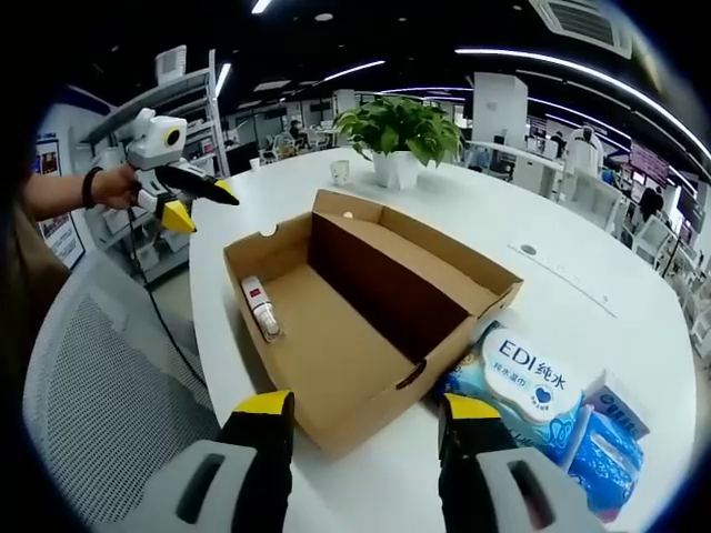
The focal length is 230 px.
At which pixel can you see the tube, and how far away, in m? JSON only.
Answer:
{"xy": [261, 309], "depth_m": 0.276}

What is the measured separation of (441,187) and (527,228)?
0.337 meters

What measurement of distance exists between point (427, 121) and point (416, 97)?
6.286 m

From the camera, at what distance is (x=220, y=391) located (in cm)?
21.6

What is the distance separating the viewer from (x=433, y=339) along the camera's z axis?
0.221 meters

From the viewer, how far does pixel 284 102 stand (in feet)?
14.088

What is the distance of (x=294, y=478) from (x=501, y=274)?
13.59 inches

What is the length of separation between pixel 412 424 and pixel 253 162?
5.260 ft

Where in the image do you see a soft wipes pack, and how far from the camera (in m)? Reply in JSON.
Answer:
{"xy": [524, 375], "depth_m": 0.150}

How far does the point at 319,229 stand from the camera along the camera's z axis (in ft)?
1.147

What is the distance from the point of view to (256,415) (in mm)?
77

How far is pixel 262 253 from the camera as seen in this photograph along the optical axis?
331mm

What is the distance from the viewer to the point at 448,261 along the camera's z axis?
351mm

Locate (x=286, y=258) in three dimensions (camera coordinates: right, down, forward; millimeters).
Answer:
(-129, -46, 362)

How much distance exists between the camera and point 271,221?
0.551 meters

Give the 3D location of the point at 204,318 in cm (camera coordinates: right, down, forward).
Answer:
(-25.4, 5.0, 30.5)

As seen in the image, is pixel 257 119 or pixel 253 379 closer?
pixel 253 379

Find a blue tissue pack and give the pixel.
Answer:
(609, 431)

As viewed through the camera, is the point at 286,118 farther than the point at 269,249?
Yes

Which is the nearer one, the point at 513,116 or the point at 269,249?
the point at 269,249
